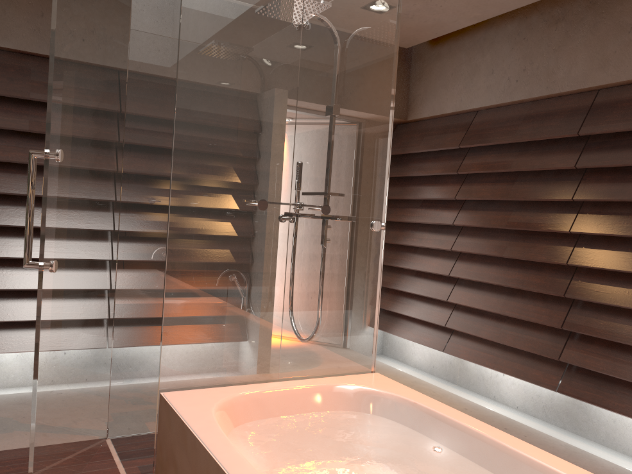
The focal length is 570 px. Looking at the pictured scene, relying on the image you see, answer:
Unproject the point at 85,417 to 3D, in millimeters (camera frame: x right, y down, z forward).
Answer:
(-959, 750, 2374)

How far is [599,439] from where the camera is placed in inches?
129

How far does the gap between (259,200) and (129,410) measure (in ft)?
4.57

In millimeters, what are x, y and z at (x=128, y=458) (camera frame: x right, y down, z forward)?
(-831, 985, 2529)

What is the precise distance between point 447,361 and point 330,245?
2.56 metres

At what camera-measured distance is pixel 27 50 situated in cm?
342

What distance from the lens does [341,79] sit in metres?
2.21

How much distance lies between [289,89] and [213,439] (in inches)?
49.0

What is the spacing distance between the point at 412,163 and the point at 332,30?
2.64 m

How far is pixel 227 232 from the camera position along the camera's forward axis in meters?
2.03

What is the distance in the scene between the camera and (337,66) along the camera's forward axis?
2.20 m

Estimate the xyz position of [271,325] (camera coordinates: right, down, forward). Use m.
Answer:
(-0.17, 0.33, 2.13)

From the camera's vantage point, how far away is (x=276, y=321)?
2142 mm

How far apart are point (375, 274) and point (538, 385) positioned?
69.3 inches

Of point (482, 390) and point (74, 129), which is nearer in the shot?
point (74, 129)

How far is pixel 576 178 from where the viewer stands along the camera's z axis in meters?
3.37

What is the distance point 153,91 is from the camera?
2.73 m

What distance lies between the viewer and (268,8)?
2047 mm

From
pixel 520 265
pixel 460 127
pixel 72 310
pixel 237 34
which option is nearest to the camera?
pixel 237 34

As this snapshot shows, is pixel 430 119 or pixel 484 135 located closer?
pixel 484 135

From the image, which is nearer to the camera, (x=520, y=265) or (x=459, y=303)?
(x=520, y=265)

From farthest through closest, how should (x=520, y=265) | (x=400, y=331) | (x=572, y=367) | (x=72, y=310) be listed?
(x=400, y=331), (x=520, y=265), (x=572, y=367), (x=72, y=310)

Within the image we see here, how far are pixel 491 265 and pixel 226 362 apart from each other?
7.93ft
